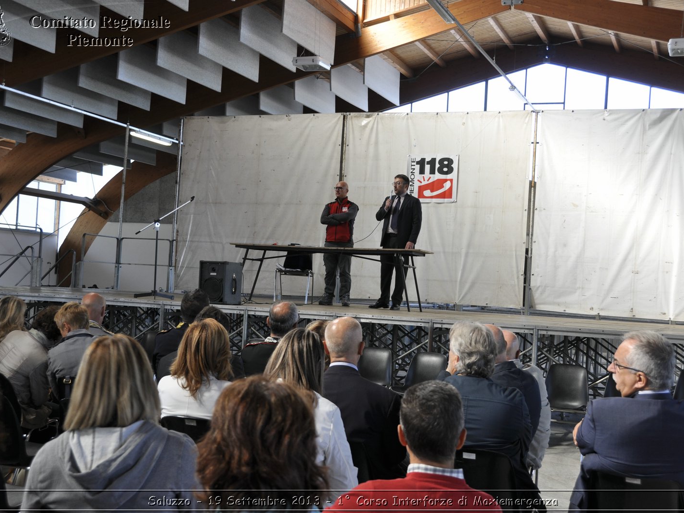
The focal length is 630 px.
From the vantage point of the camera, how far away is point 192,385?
2.55m

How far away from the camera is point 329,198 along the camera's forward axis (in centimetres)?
926

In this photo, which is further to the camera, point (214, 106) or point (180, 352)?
point (214, 106)

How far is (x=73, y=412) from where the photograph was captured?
1.61 metres

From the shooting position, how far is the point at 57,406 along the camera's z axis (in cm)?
369

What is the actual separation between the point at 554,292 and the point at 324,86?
670 centimetres

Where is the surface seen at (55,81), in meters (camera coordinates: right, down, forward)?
(-4.74, -2.90, 10.43)

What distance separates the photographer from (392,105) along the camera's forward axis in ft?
47.0

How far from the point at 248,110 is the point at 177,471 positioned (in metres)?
12.1

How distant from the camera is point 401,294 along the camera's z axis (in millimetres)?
7636

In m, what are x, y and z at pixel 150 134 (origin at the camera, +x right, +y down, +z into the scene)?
(-3.23, -2.05, 10.62)

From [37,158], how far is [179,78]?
4.91m

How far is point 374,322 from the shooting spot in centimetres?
674

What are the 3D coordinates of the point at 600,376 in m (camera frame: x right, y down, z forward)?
(4.11, 1.91, 9.85)

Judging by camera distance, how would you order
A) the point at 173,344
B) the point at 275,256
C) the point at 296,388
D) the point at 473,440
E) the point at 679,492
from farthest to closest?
1. the point at 275,256
2. the point at 173,344
3. the point at 473,440
4. the point at 679,492
5. the point at 296,388

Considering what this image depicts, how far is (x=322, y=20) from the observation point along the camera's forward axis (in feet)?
33.1

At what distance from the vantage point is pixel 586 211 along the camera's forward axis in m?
7.96

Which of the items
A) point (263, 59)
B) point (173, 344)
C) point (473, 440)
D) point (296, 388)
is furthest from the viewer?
point (263, 59)

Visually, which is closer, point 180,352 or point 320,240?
point 180,352

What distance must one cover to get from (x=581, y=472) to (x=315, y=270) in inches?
284

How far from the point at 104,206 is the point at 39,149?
3.24 m

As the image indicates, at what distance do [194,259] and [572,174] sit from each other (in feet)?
18.7

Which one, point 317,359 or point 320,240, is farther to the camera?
point 320,240
